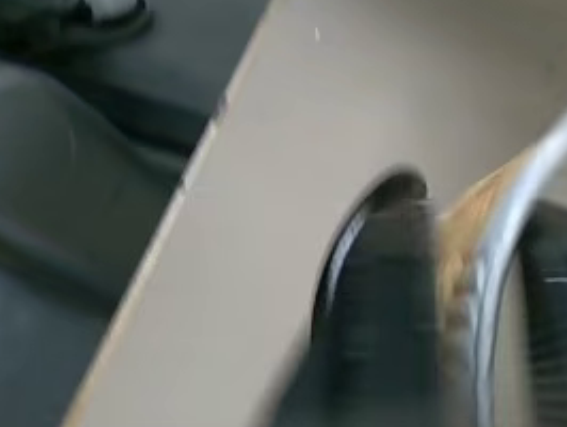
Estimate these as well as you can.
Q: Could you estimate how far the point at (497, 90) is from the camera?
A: approximately 12.0 in
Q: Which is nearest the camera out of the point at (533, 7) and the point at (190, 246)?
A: the point at (190, 246)
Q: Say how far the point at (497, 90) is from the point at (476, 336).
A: approximately 9.4 in
